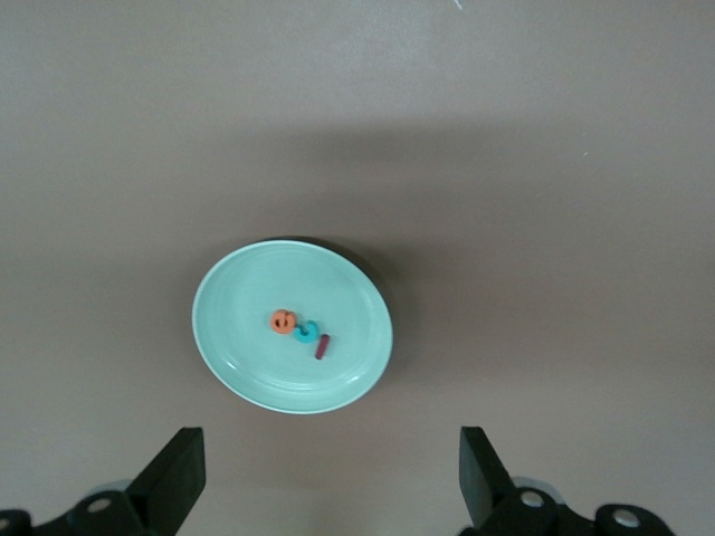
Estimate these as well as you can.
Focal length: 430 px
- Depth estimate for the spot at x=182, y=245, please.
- Around 422 mm.
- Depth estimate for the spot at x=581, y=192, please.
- Around 382 mm.
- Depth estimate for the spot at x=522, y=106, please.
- Around 357 mm.
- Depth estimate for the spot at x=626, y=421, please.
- Around 478 mm.
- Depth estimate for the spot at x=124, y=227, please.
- Around 418 mm.
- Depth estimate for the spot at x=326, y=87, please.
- Around 359 mm.
